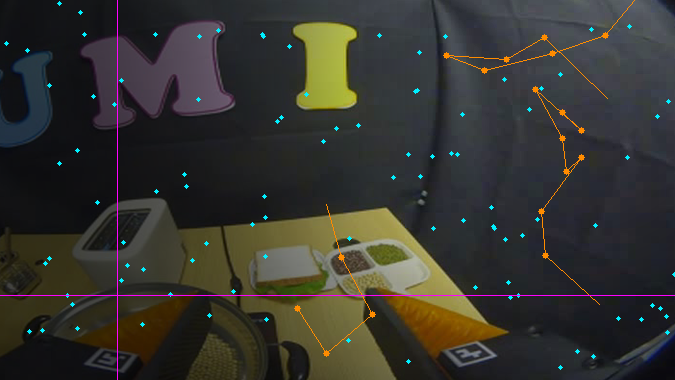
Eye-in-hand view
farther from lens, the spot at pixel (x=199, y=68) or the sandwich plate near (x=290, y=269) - The spot at pixel (x=199, y=68).
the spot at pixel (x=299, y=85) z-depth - 637 mm.
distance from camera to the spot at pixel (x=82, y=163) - 523 mm.
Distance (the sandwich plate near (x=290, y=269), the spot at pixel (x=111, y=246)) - 273 mm.
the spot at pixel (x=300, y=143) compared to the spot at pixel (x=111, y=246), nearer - The spot at pixel (x=111, y=246).
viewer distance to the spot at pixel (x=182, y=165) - 630 mm.
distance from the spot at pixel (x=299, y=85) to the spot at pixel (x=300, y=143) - 163 mm.
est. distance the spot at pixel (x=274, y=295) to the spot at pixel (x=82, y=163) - 623 mm.
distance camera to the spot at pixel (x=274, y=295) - 404 mm.
